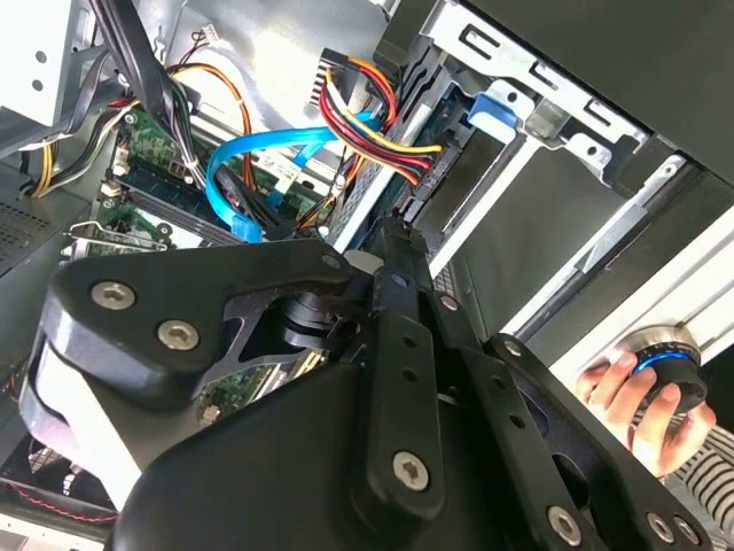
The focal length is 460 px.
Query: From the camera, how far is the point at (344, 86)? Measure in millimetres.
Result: It's about 176 mm away.
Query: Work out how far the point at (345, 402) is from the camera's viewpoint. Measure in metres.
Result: About 0.078 m.
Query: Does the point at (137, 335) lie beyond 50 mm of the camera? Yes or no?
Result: Yes
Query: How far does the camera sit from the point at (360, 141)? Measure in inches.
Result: Maybe 6.7 in.
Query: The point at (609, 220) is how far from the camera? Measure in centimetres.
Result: Approximately 16.6 cm.
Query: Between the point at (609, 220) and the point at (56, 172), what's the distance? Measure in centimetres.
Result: Somewhere around 35.5 cm.
